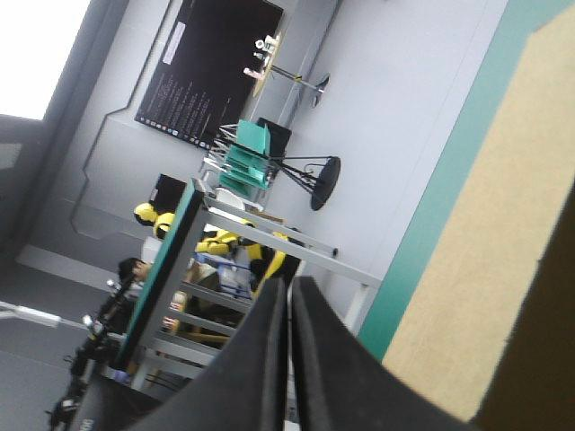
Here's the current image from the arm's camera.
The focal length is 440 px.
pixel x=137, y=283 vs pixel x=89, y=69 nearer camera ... Pixel x=137, y=283
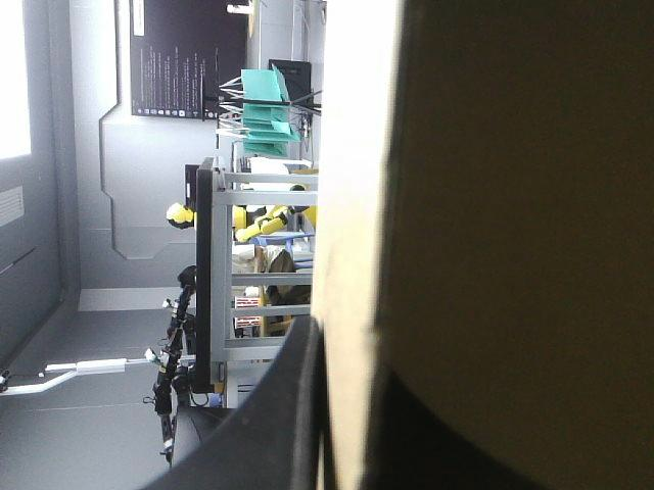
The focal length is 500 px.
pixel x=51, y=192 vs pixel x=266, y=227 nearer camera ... Pixel x=266, y=227
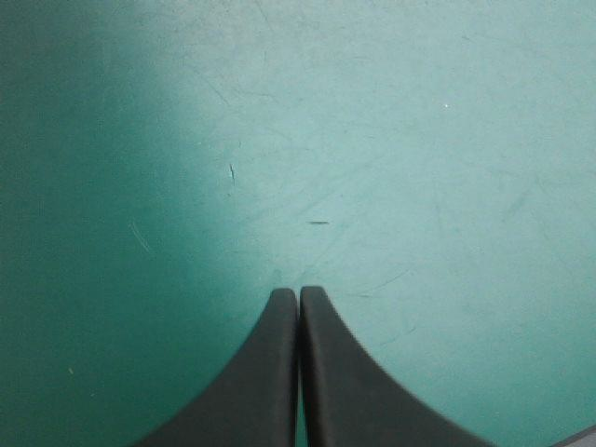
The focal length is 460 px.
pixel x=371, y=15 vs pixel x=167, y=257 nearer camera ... Pixel x=167, y=257
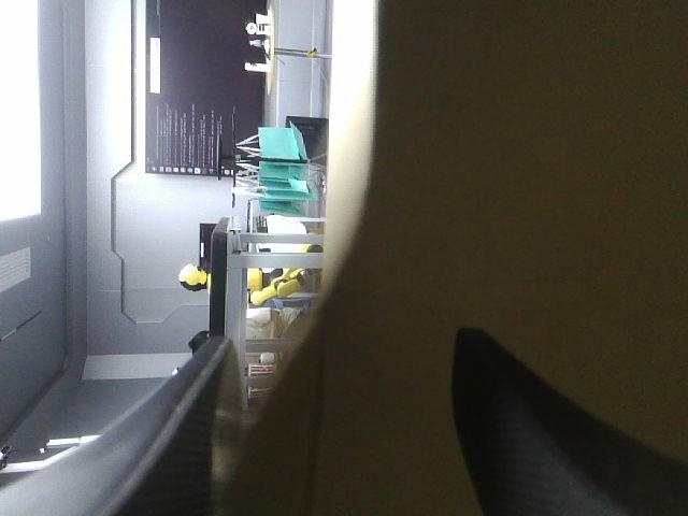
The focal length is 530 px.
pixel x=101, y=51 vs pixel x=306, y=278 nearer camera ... Pixel x=306, y=278
